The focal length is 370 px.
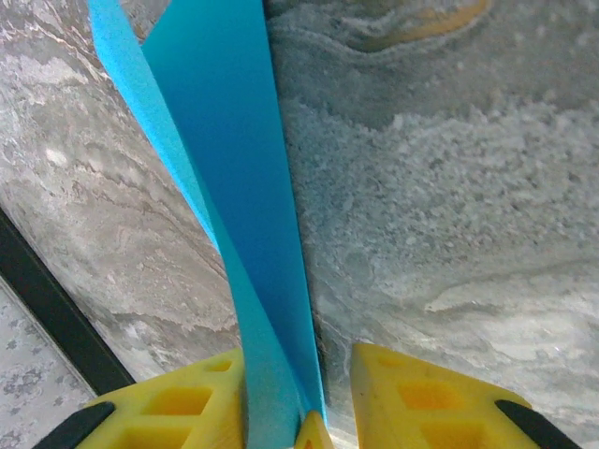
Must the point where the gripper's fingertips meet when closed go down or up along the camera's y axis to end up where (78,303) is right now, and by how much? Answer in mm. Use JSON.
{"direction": "down", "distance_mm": 66}

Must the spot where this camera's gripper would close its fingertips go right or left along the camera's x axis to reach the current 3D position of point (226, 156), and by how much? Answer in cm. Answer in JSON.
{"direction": "left", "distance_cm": 2.3}

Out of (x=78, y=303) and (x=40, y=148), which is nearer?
(x=40, y=148)

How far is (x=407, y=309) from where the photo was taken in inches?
4.51

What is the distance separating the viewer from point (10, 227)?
455 millimetres

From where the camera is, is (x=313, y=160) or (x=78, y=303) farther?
(x=78, y=303)

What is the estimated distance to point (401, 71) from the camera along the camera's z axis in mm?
79

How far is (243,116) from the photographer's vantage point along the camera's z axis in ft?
0.333

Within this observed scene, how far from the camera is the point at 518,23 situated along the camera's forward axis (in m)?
0.063

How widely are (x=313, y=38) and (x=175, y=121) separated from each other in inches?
1.83

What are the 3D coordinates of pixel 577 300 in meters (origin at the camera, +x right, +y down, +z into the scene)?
(0.062, 0.017, 0.081)

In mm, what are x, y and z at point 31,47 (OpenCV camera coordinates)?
(-133, -88, 179)

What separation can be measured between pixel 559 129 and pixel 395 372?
2.21 inches

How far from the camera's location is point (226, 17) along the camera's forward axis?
0.091 m

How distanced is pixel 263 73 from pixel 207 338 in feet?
0.623

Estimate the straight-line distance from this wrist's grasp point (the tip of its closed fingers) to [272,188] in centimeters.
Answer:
5.1

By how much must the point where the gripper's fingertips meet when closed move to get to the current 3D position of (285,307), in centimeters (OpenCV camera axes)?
(-0.7, -0.5, 4.2)

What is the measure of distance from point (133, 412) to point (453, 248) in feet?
0.260

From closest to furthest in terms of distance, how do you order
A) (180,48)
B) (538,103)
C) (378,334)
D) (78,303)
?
1. (538,103)
2. (180,48)
3. (378,334)
4. (78,303)

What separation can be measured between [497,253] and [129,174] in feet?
0.557

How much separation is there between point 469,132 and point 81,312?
0.534m

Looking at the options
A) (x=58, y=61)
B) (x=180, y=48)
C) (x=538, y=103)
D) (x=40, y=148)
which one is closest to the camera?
(x=538, y=103)

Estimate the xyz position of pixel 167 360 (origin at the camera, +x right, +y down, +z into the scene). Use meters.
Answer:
(-0.122, 0.124, 0.332)

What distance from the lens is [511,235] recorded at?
8.3 centimetres

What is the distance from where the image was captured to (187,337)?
26.2 centimetres

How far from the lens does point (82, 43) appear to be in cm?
15.0

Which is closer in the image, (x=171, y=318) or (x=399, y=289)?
(x=399, y=289)
